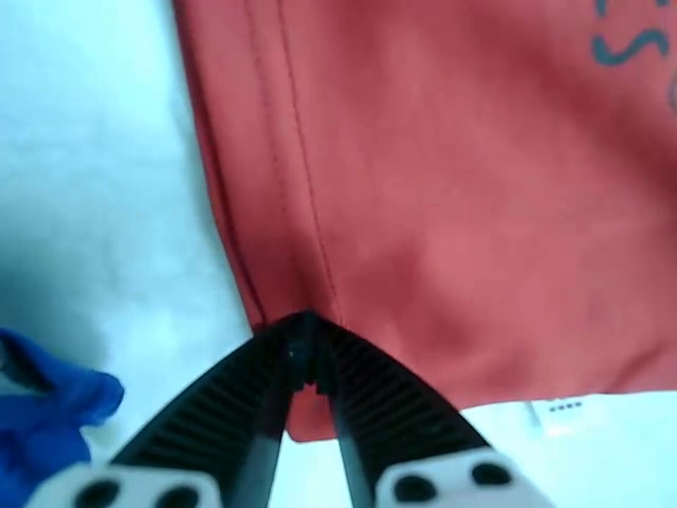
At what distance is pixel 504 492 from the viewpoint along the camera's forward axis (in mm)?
72

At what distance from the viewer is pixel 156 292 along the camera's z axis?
12.2 centimetres

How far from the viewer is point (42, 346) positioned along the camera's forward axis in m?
0.13

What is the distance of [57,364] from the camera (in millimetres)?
105

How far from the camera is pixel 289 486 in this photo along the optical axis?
0.478ft

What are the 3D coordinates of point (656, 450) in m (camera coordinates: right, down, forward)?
(0.095, 0.058, 0.142)

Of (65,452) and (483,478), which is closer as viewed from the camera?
(483,478)

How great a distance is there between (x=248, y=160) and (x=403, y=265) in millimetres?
50

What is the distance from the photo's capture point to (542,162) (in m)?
0.13

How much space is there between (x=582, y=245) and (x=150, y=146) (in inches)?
4.77

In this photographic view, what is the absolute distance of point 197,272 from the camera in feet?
0.39

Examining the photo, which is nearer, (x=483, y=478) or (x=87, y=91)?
(x=483, y=478)

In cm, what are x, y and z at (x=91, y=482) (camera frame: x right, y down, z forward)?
(-3.8, 3.5, 7.3)

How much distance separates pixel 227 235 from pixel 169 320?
29mm

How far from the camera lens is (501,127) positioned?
0.418 ft

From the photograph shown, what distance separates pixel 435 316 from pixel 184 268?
7.0cm

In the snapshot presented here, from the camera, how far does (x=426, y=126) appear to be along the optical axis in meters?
0.12

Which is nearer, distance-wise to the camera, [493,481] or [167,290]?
[493,481]

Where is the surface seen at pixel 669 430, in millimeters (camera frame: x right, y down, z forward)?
(97, 51, 139)

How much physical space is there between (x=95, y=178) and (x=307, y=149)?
49 mm

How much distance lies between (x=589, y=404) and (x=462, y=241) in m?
0.06
